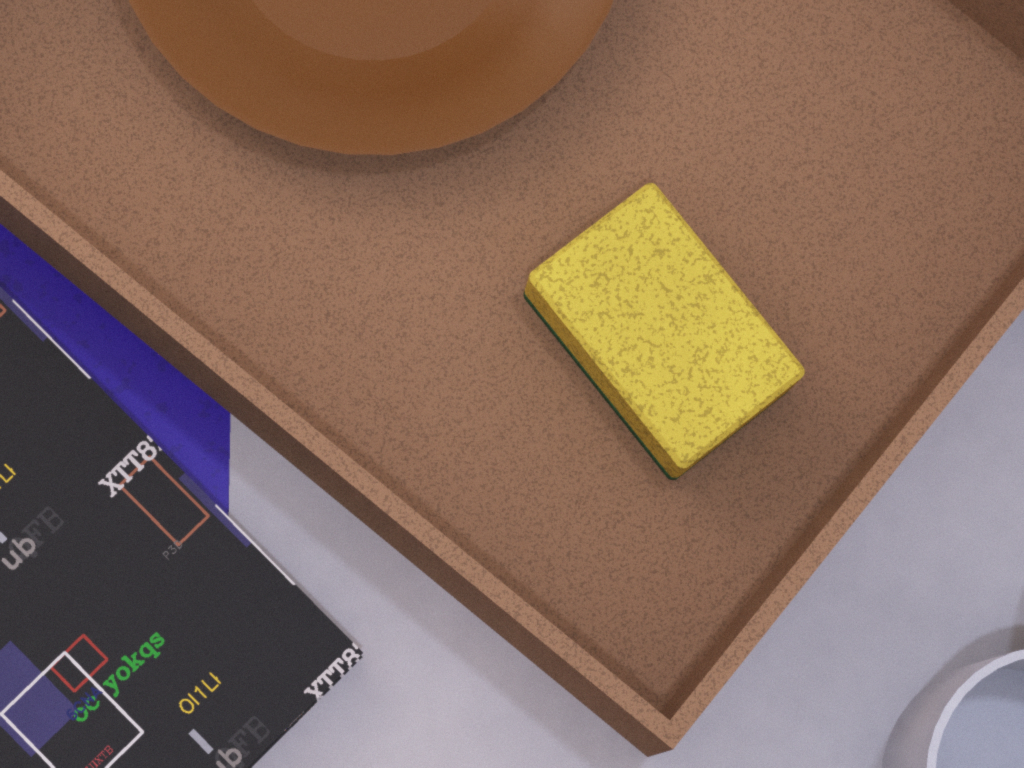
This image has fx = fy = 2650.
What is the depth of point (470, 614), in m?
0.953
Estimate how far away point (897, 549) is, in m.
0.967
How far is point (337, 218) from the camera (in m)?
0.972
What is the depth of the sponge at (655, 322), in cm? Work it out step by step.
Physical span ~ 8.9 cm
Opposite edges: (583, 232), (740, 428)
Span in pixels = sqrt((740 - 583)**2 + (428 - 232)**2) = 251 px
Depth = focal length * physical span / span in pixels = 2650 * 8.9 / 251 = 94.0 cm
